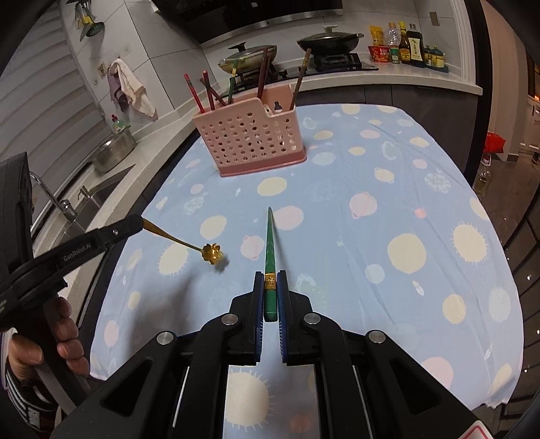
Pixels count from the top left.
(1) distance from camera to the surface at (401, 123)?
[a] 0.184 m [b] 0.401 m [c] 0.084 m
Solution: b
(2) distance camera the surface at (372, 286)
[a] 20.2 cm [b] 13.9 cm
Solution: a
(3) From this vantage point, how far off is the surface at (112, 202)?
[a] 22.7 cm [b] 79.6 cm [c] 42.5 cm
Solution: c
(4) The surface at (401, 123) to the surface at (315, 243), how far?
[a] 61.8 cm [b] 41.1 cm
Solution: b
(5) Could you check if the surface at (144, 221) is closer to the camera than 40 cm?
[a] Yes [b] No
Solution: a
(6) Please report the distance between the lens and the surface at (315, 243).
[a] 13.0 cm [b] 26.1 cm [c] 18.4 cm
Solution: b
